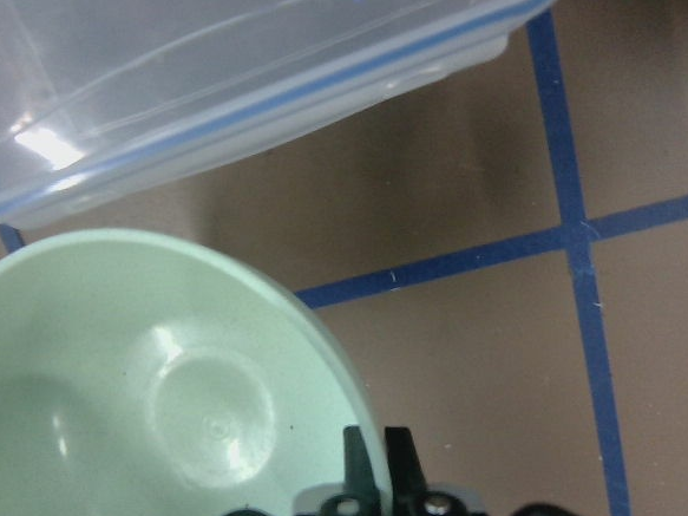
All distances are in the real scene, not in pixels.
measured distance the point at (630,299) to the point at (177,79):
21.1 centimeters.
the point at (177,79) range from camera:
22.0 centimeters.
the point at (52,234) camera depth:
24.3 centimeters.
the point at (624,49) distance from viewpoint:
21.0 centimeters.
